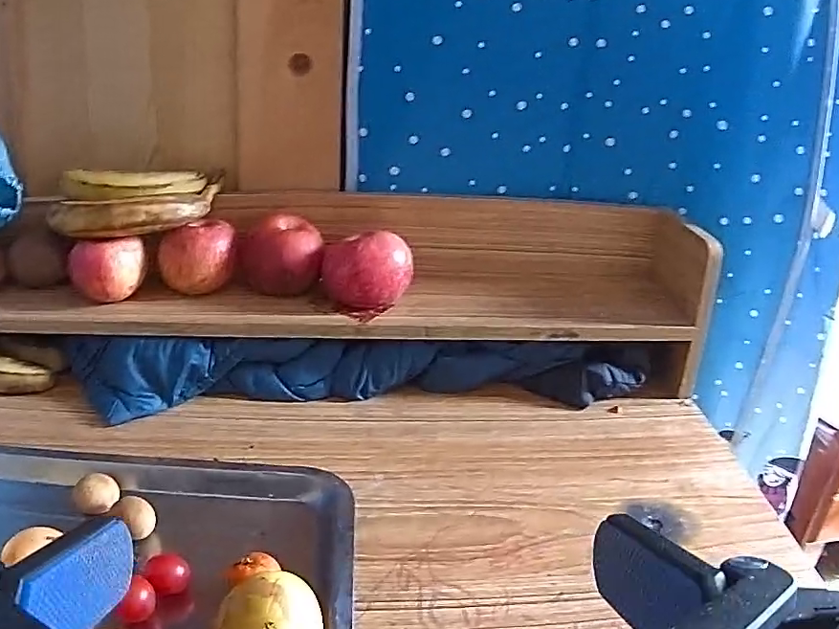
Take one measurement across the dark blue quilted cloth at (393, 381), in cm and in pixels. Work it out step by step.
Actual span ≈ 47.5 cm
Endpoints: (77, 381), (649, 381)
Apparent span = 649 - 77 = 572 px
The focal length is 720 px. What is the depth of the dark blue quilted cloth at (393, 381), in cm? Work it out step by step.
Distance from the camera = focal length * actual span / apparent span = 720 * 47.5 / 572 = 59.8 cm
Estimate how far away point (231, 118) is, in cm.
59.1
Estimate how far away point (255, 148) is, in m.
0.599
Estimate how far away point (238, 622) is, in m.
0.305
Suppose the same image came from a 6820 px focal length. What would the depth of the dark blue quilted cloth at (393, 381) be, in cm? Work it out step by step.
Distance from the camera = focal length * actual span / apparent span = 6820 * 47.5 / 572 = 566.3 cm
